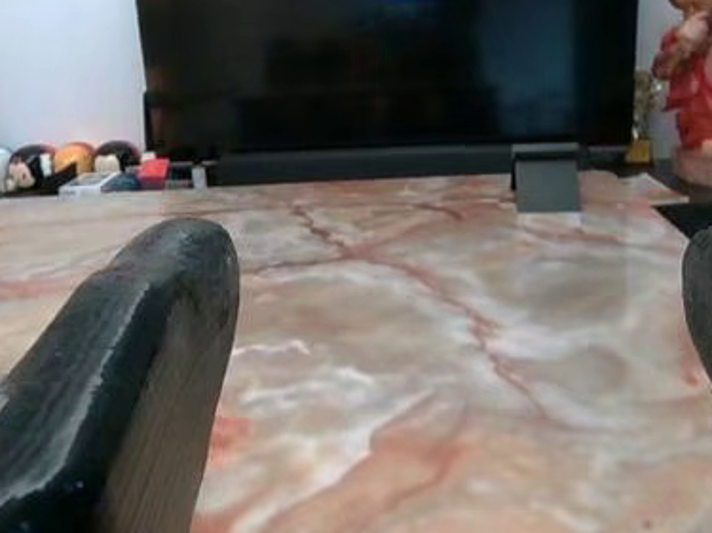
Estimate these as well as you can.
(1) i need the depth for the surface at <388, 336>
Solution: Roughly 515 millimeters from the viewpoint.
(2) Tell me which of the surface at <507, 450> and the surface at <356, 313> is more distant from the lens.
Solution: The surface at <356, 313> is further.
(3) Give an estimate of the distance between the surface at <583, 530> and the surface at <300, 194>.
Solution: I get 675 millimeters.
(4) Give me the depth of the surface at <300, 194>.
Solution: I'd estimate 943 millimeters.
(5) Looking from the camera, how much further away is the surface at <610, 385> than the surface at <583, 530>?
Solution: The surface at <610, 385> is 117 millimeters farther back.
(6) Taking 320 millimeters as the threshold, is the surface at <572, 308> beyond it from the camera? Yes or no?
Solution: Yes.
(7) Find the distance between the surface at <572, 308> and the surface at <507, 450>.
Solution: The distance is about 193 millimeters.
